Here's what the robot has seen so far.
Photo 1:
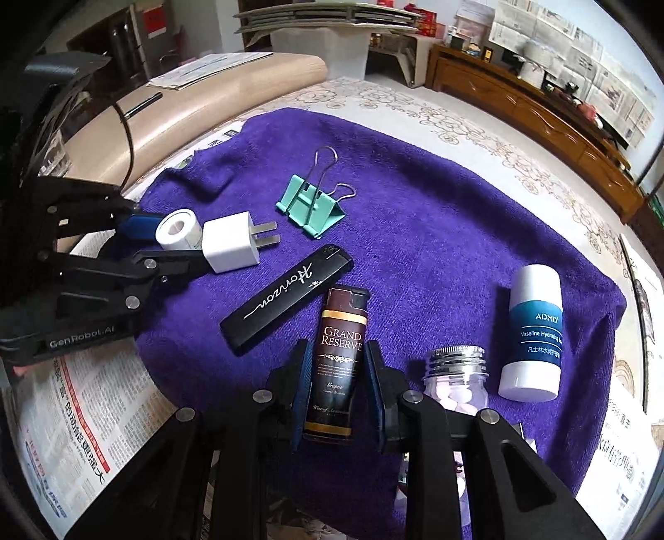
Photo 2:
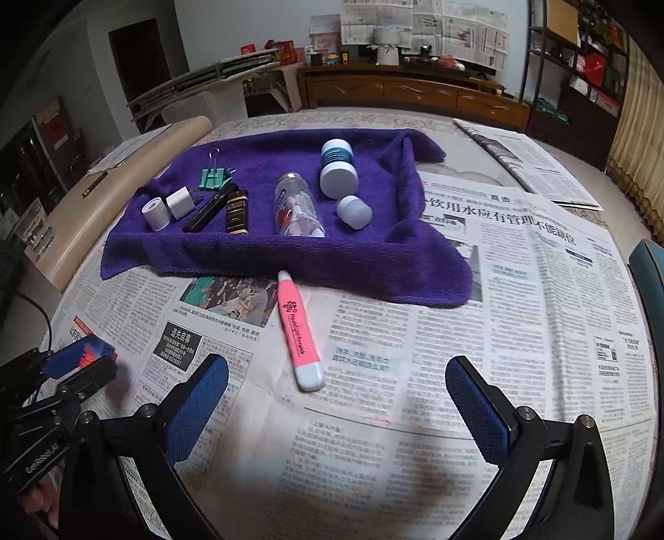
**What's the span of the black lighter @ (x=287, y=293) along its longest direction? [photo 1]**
From one end to the other, the black lighter @ (x=287, y=293) is roughly 3.2 inches.

